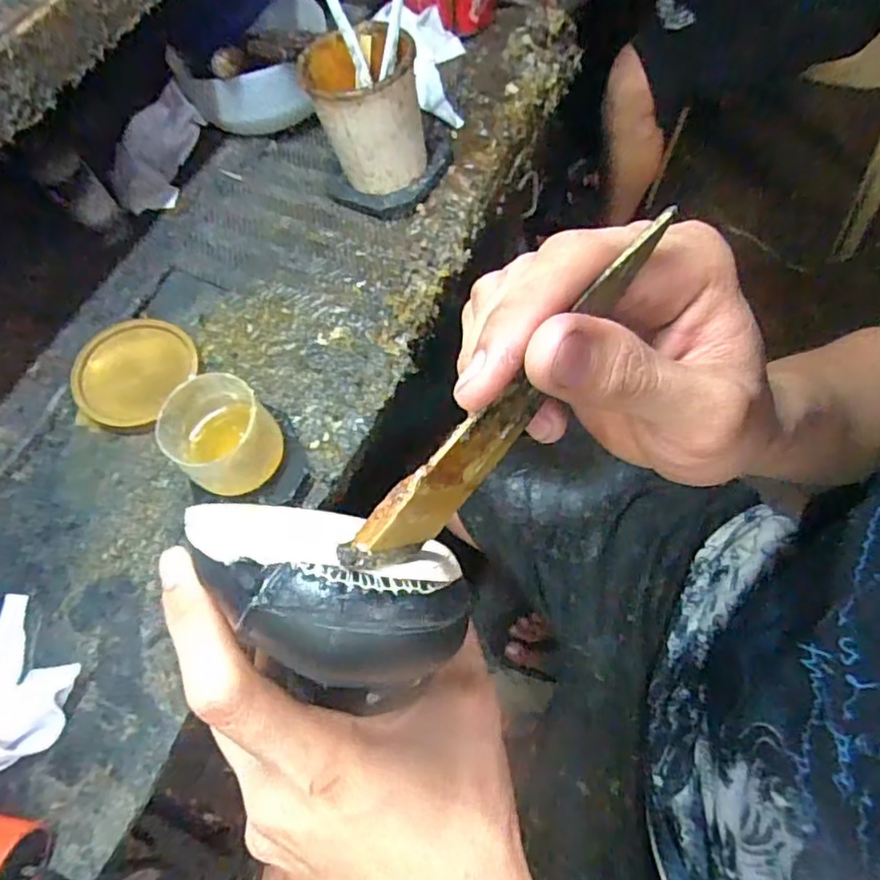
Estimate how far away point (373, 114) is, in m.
0.483
